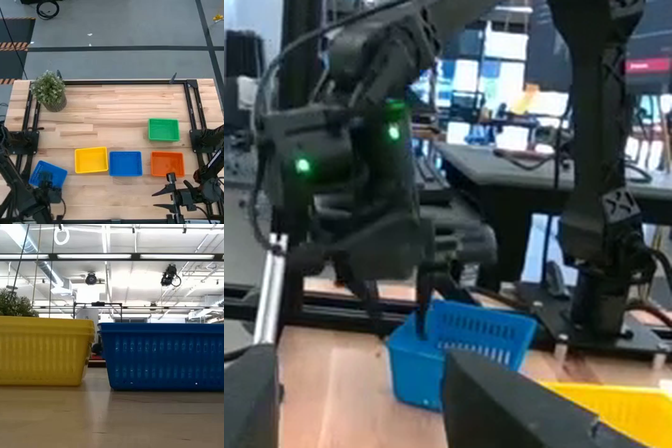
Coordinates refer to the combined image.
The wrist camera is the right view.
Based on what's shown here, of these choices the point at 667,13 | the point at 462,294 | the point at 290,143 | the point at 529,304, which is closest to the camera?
the point at 290,143

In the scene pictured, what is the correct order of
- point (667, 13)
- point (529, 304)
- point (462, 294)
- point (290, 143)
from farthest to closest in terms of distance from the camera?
point (667, 13) > point (529, 304) > point (462, 294) > point (290, 143)

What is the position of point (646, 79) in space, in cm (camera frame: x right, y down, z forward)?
(29.8, -22.3, 105.7)

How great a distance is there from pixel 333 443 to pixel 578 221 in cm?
37.7

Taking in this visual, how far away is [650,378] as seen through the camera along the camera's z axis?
27.30 inches

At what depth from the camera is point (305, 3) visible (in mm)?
618

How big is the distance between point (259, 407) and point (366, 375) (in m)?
0.538

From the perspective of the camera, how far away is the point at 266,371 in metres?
0.087

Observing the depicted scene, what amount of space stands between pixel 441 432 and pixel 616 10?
0.416 metres

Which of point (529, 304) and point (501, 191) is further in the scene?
point (501, 191)

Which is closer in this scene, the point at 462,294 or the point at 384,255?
the point at 384,255

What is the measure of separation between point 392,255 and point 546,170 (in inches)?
26.57

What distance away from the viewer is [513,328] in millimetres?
649

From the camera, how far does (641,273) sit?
2.416ft

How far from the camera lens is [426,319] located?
0.615 metres

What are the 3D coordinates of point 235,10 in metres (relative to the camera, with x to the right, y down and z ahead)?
(-1.888, -1.921, 5.287)

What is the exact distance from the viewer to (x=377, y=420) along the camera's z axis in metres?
0.515

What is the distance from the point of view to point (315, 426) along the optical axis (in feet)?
1.599

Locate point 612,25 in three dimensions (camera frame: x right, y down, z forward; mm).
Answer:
(146, -184, 625)

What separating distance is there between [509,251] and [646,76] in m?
0.343

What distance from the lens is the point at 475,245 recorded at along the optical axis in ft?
1.750

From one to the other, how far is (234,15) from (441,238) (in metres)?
5.467
